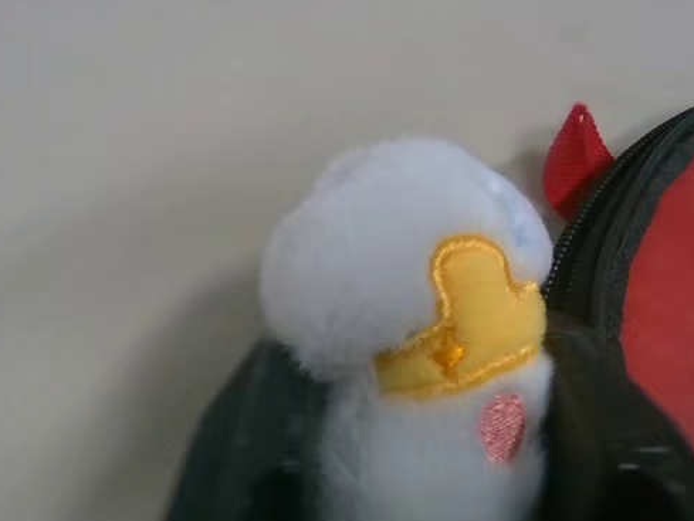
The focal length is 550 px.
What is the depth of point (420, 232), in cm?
7.3
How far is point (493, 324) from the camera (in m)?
0.072
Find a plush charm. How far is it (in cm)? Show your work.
Pixel: (406, 269)
Edge pixels: (298, 359), (549, 359)
Size in the image = 549 − 298 = 251 px
Real size ≈ 3.4 cm
Distance from the camera = focal length × real size ÷ size in the image = 550 × 3.4 ÷ 251 = 7.5 cm
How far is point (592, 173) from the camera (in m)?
0.132
